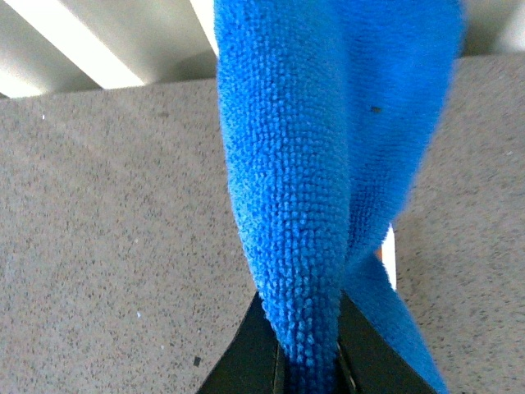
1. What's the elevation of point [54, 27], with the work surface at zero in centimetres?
About 8.9 cm.
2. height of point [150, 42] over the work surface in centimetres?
About 3.5 cm.
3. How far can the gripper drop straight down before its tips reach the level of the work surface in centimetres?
About 17.8 cm.
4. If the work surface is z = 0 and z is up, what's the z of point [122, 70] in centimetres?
About 2.6 cm.
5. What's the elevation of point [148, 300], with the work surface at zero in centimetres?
About 0.0 cm.
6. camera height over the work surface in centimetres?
About 28.1 cm.
